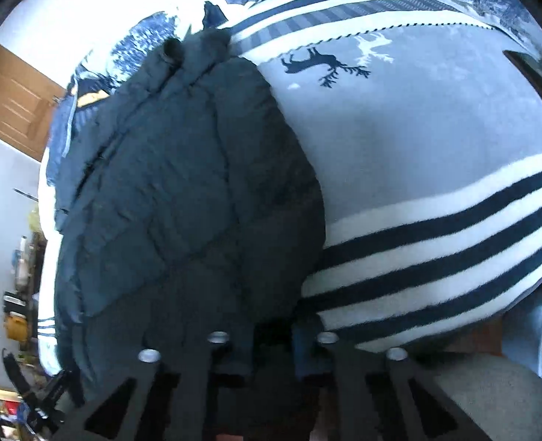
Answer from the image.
Comparing how far pixel 128,116 and the striped blanket at pixel 432,210 are from the camera, the farther is pixel 128,116.
Seen from the camera, pixel 123,110 lies further off than pixel 400,232 by about 158 mm.
Of pixel 201,44 and pixel 300,353, the camera is farther from pixel 201,44.
From the look of it, pixel 394,155 is 129 mm from the camera.
